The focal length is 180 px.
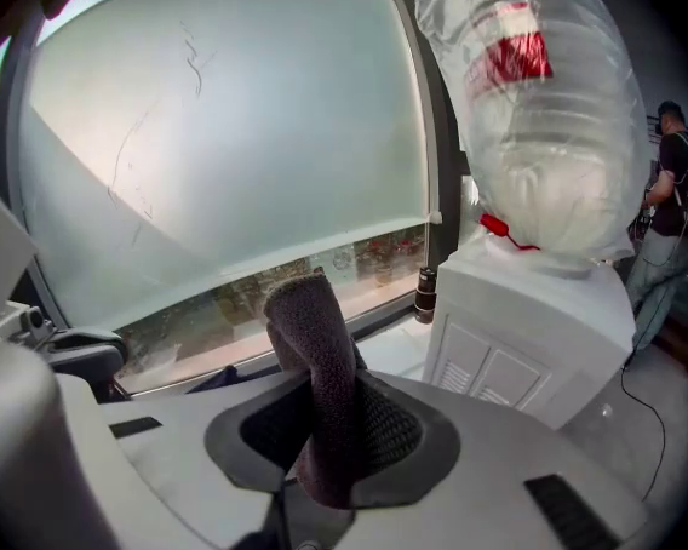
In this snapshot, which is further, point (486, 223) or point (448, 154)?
point (448, 154)

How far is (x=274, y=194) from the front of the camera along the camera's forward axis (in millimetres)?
512

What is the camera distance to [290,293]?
0.10 metres

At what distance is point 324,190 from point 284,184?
0.13 m

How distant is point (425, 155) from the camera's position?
68.8cm

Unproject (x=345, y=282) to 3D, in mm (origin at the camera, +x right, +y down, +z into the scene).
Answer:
(8, 36, 835)

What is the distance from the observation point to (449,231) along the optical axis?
0.76 meters

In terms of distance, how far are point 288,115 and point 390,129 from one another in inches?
15.08

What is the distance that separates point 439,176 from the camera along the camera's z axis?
0.68 metres

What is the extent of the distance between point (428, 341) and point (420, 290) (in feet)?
0.69

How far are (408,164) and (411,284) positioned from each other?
0.59 metres

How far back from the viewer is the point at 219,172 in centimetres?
41.6

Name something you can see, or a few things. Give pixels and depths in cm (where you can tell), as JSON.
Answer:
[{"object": "cloth", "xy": [317, 355], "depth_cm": 8.9}, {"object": "dispenser", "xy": [543, 331]}, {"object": "person", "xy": [680, 159]}]

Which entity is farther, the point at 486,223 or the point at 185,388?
the point at 185,388

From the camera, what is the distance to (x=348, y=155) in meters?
0.57

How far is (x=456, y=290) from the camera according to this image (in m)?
0.25

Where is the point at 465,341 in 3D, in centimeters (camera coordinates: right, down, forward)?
(19.7, 10.4, 25.6)

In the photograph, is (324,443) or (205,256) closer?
(324,443)
